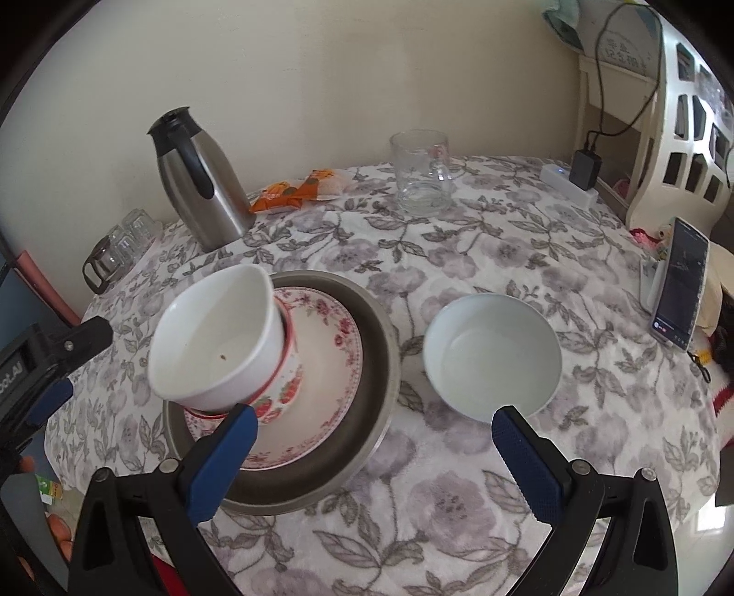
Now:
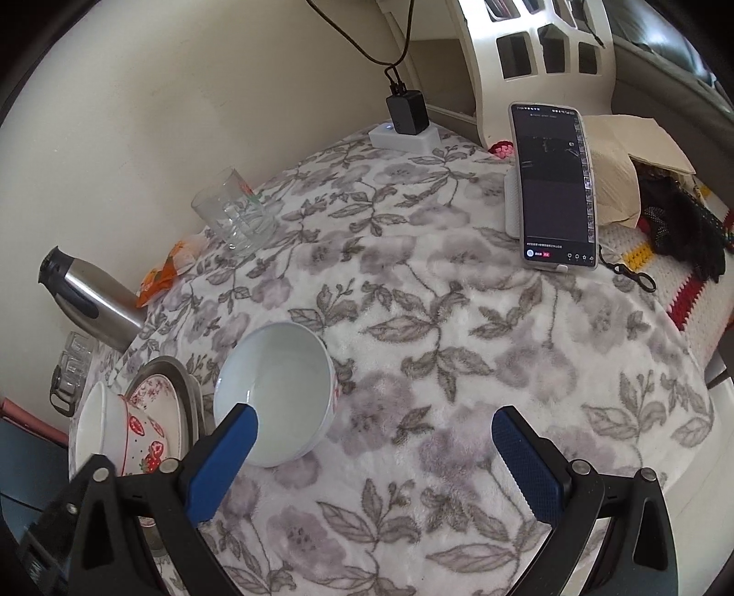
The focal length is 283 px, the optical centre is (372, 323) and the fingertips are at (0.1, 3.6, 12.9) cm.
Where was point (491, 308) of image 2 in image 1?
[628, 352]
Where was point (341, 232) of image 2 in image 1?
[523, 241]
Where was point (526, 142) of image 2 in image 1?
[677, 249]
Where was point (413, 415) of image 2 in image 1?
[576, 410]
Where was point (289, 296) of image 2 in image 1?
[475, 275]
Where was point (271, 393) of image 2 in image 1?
[475, 354]
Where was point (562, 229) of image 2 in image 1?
[675, 317]
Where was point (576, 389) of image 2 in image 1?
[662, 425]
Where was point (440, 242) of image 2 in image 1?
[602, 289]
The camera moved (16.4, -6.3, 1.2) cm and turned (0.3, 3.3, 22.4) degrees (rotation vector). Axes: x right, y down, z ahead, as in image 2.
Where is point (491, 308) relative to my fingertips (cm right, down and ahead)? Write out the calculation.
Match in image 1: (628, 352)
Lens distortion: too large to triangulate
Depth by eye ~ 21.9 cm
Right of the camera ~ 9.9 cm
Down from the camera ~ -1.2 cm
From the fingertips = (right, down, depth) - fingertips = (9.9, -1.2, 21.9) - (0.1, 3.6, 12.9) = (9.8, -4.8, 9.0) cm
Between the fingers? no
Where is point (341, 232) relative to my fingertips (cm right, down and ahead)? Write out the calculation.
Match in image 1: (523, 241)
Lens distortion: too large to triangulate
Depth by eye ~ 32.6 cm
Right of the camera ~ -3.7 cm
Down from the camera ~ -11.0 cm
From the fingertips = (right, down, depth) - fingertips = (-3.7, -11.0, 32.6) - (0.1, 3.6, 12.9) = (-3.8, -14.6, 19.7) cm
Between the fingers? no
